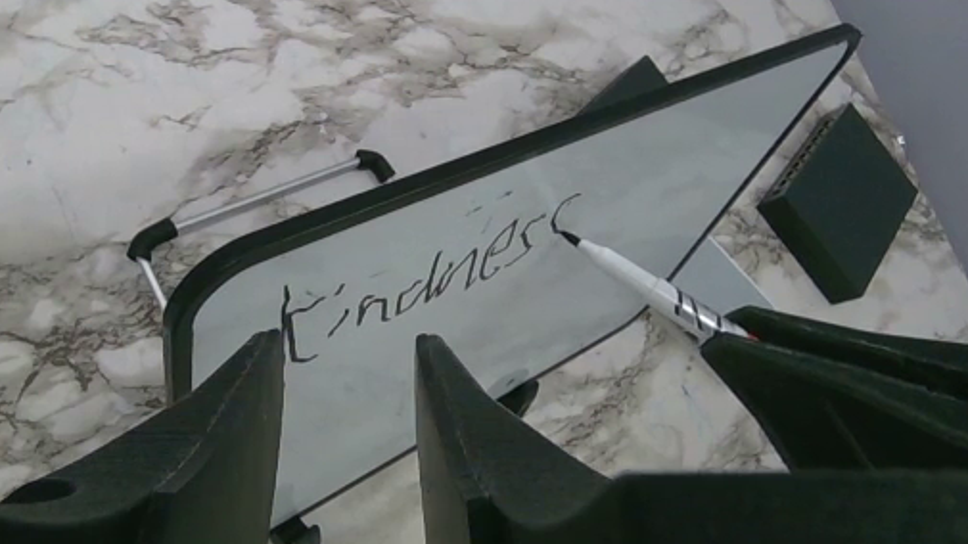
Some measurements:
Q1. If the image were cropped to keep only x < width / 2, would the white marker located at column 696, row 318 be cut out?
1. no 2. yes
A1. 2.

Q2. The white marker located at column 696, row 318 would fall on which page of a book spread, left or right, if the image is printed as-is?
1. right 2. left
A2. 1.

